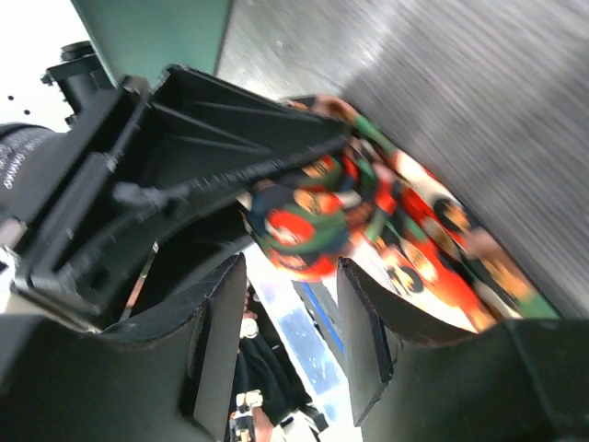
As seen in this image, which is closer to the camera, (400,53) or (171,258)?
(400,53)

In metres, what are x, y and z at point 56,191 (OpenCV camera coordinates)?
(-0.079, -0.009, 0.118)

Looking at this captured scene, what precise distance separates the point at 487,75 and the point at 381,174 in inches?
2.15

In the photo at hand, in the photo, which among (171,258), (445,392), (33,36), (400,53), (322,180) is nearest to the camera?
(445,392)

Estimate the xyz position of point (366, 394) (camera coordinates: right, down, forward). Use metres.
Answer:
(0.017, 0.041, 0.085)

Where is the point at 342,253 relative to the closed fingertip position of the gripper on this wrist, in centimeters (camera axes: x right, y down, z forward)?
(2.3, -0.4, 0.3)

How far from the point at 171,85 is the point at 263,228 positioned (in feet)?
0.238

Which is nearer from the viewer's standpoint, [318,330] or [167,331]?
[167,331]

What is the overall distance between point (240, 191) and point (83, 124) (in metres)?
0.064

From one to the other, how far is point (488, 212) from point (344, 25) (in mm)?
84

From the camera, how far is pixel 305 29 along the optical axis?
159 mm

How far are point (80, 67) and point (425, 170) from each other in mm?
429

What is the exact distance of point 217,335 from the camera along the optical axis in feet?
0.314

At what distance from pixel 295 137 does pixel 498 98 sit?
7.8cm

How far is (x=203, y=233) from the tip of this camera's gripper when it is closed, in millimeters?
46

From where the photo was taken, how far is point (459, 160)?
4.38 inches

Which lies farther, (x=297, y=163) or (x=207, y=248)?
(x=207, y=248)

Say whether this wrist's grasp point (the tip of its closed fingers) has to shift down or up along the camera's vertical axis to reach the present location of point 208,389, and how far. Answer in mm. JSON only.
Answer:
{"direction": "down", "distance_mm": 23}

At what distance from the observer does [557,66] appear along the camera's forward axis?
76 millimetres

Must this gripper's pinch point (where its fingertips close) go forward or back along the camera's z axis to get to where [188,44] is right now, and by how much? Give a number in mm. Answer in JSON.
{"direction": "forward", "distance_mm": 83}

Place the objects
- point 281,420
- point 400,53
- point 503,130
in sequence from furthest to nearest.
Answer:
point 281,420 → point 400,53 → point 503,130

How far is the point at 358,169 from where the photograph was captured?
0.144 meters

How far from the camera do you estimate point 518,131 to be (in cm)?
9.0

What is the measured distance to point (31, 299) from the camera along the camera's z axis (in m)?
0.112

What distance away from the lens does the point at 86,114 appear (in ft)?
0.456

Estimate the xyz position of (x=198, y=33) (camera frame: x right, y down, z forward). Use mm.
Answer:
(-62, -119, 228)

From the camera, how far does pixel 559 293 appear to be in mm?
99
